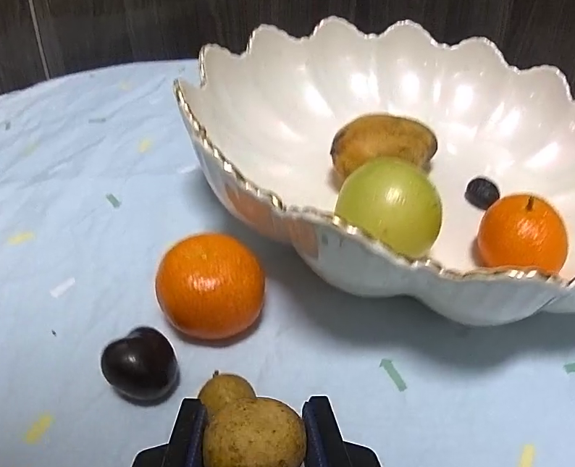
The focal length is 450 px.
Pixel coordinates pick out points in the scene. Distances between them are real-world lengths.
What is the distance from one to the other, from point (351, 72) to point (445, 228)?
159 mm

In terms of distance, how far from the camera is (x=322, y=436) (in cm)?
9.2

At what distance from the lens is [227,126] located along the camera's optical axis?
0.805 ft

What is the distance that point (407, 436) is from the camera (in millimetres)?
150

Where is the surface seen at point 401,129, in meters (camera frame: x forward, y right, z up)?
(0.243, 0.064, 0.060)

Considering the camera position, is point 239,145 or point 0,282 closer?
point 0,282

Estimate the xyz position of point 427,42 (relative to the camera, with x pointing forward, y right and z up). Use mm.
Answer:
(328, 114, 157)

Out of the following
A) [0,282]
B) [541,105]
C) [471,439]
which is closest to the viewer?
[471,439]

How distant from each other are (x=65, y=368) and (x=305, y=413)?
11.6 cm

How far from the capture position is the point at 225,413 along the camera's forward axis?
0.10m

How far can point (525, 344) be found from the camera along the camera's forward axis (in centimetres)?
18.0

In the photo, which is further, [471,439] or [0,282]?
[0,282]

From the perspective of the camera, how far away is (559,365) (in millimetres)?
170

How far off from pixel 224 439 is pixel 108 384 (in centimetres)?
9.0

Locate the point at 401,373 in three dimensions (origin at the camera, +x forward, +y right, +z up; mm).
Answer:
(171, 47, -56)

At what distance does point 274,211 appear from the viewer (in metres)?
0.15

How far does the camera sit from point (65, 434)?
0.14m

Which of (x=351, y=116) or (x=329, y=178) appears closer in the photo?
(x=329, y=178)

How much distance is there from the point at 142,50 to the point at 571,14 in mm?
486

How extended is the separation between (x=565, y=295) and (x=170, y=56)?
531 mm

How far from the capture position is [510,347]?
17.9 centimetres

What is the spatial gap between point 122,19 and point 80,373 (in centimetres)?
45.6

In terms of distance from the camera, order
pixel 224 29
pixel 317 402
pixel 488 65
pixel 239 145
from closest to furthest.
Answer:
pixel 317 402 → pixel 239 145 → pixel 488 65 → pixel 224 29
